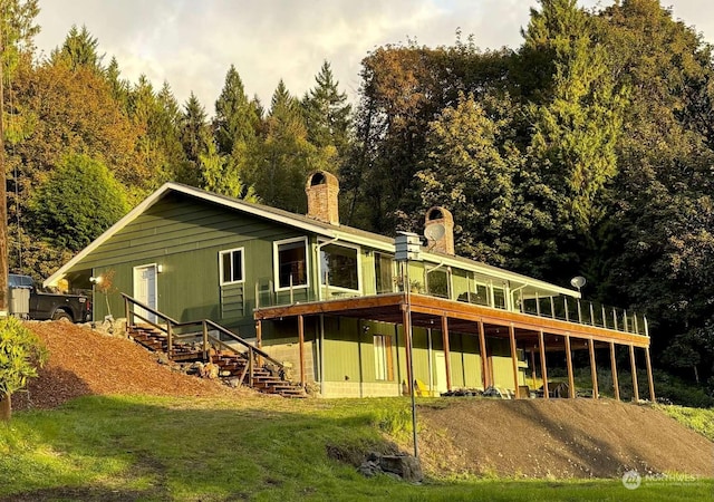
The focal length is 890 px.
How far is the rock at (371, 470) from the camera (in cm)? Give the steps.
Edge pixels: (358, 467), (381, 473)
True span: about 36.3 cm
Span in the image = sqrt((381 - 358)^2 + (473 - 467)^2) = 24 px
Distance from the camera = focal length * true span / span in the image = 890 * 36.3 / 24 = 1346.1 cm
